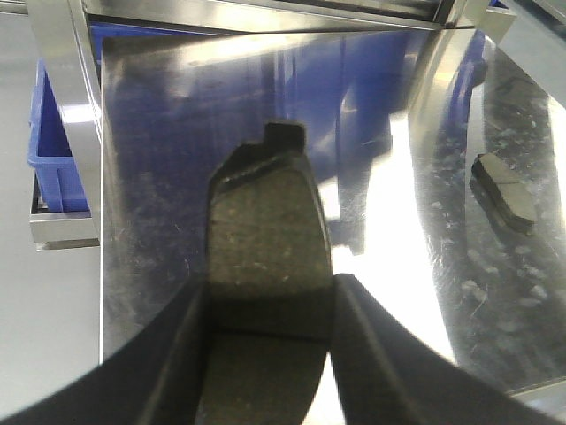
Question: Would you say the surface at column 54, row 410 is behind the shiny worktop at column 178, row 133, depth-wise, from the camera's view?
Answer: No.

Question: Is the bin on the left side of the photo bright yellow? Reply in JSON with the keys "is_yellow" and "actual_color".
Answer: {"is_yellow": false, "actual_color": "blue"}

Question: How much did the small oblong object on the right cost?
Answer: I can't tell its price from a photo.

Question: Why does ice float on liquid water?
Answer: Ice floats because water expands as it freezes, which makes ice less dense than liquid water.

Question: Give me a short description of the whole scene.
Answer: A dark, blurry shape, probably part of the gripper, fills the lower middle of the view above a shiny, reflective surface. A small, dark oblong object lies on the surface to the right. There is something blue on the left, and metal framing runs along the top and left.

